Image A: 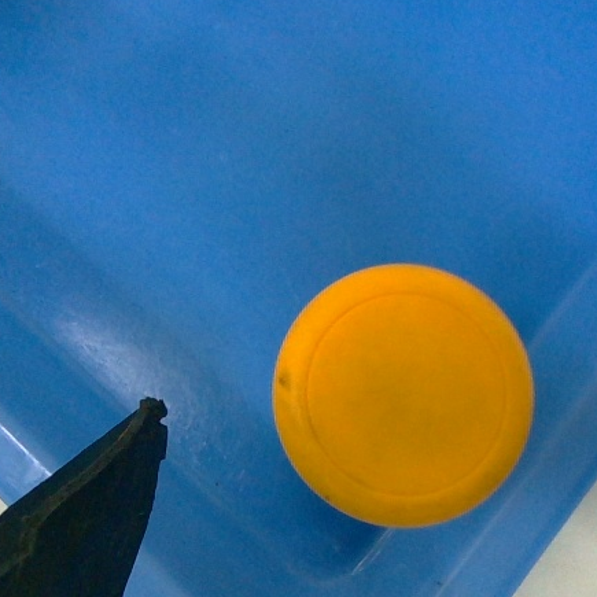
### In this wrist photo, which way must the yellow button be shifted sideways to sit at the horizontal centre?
Left

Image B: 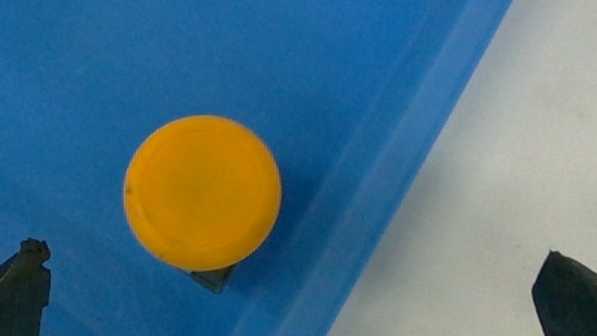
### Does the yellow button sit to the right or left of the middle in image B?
Left

